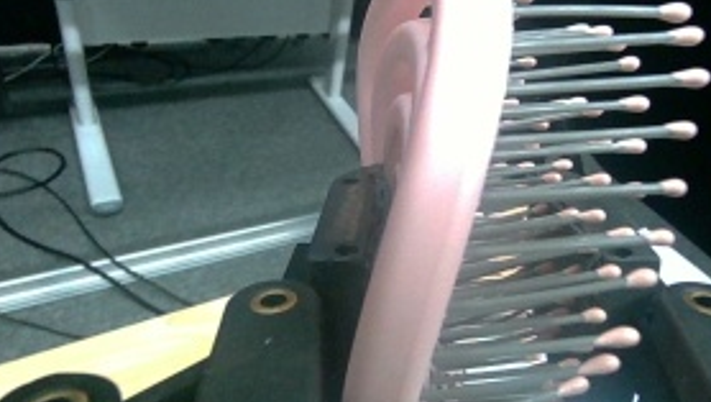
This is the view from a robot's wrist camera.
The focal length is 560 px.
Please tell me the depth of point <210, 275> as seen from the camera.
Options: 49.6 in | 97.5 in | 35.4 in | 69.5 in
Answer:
49.6 in
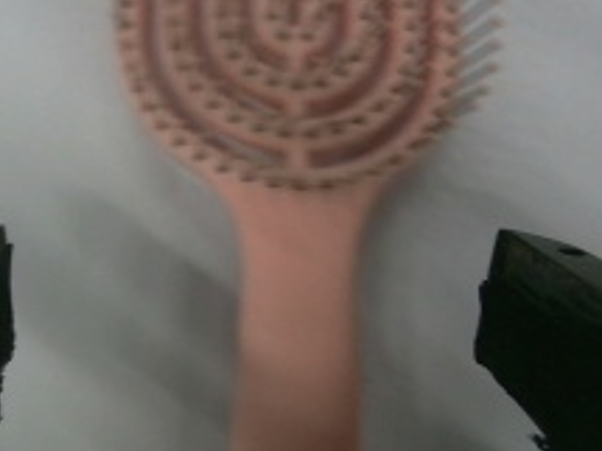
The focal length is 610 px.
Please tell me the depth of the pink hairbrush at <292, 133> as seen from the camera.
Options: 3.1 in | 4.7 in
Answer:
4.7 in
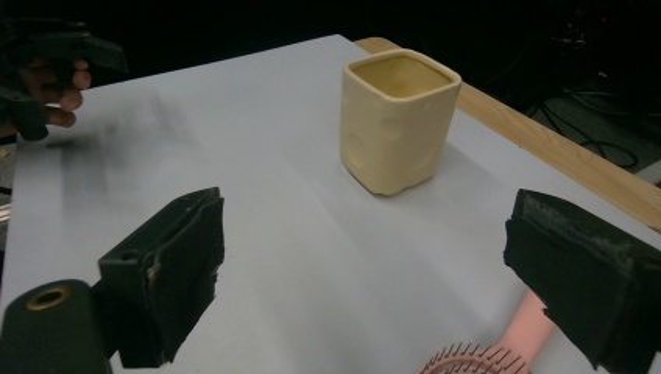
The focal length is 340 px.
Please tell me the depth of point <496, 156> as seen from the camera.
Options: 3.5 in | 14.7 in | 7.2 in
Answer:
14.7 in
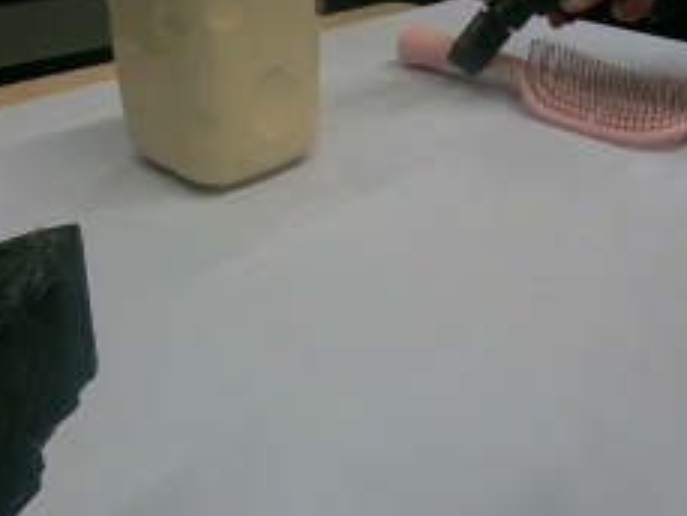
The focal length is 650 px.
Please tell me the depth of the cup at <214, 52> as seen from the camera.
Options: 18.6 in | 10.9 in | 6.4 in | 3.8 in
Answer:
10.9 in
